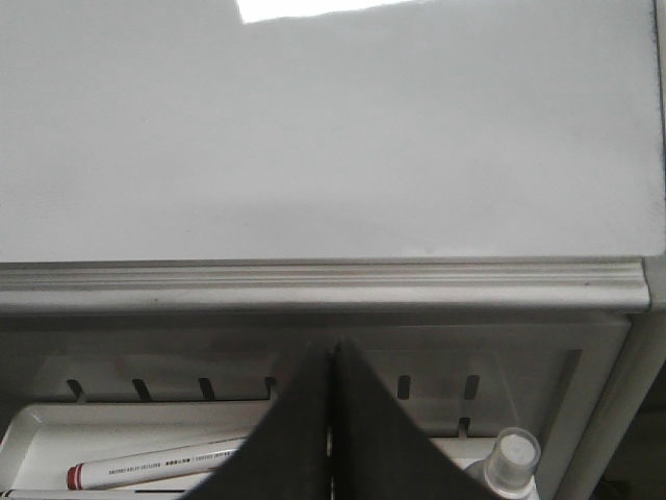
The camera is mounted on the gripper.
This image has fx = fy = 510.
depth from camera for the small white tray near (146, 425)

About 32.4 centimeters.

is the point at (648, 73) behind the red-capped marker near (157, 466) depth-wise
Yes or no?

No.

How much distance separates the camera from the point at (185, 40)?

About 20.7 centimeters.

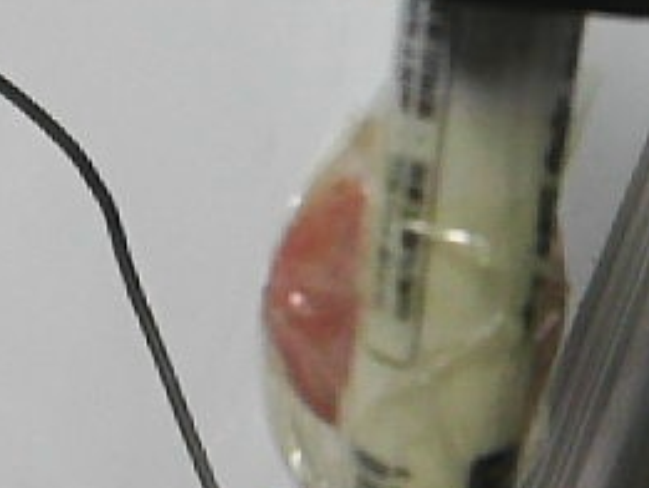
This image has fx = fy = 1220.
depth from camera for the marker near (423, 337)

About 8.7 centimeters.

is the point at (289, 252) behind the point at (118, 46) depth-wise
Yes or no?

No.

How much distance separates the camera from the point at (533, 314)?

About 8.8 centimeters.

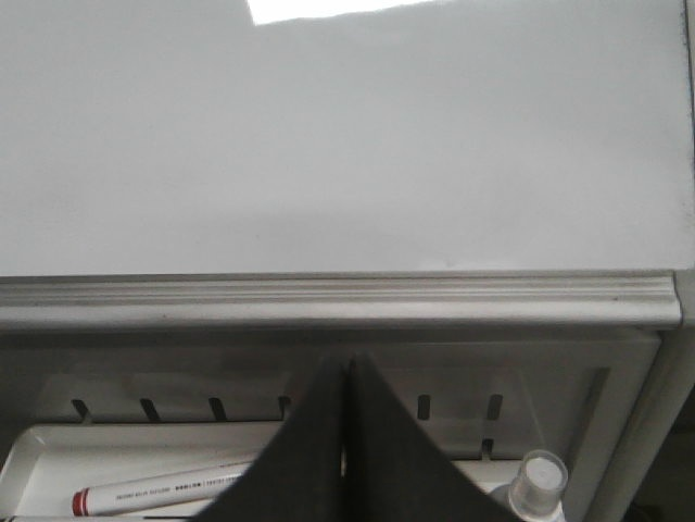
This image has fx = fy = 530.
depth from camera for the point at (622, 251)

About 20.5 centimeters.

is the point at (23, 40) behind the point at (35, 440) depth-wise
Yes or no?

No.

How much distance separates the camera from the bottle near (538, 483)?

About 23.2 centimeters.

